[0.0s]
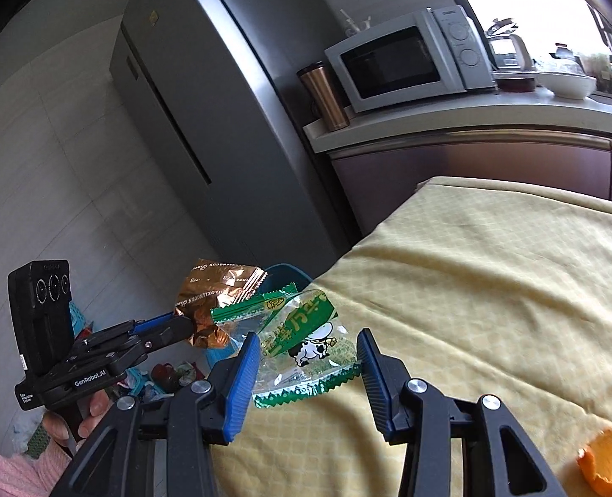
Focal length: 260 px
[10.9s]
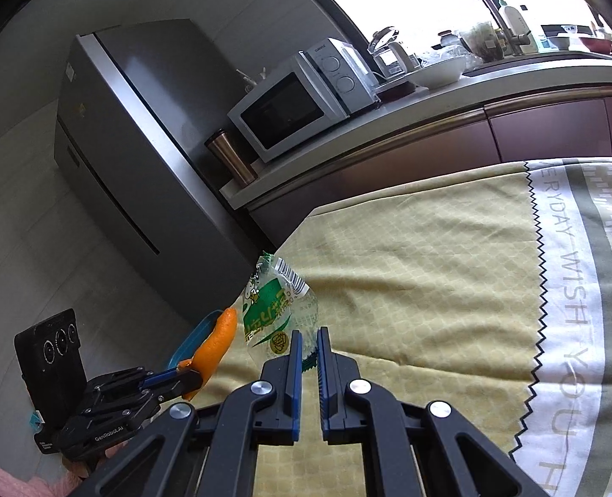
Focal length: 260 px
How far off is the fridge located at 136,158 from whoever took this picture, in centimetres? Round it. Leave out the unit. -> 71
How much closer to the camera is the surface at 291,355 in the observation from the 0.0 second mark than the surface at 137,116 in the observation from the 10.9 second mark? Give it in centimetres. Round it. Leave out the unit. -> 50
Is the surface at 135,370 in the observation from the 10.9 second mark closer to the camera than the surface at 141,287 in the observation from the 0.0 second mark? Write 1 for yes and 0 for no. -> 1
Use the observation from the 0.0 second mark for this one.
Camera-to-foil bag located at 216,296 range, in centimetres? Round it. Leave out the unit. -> 19
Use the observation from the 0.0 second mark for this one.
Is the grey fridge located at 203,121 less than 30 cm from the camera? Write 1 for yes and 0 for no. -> 0
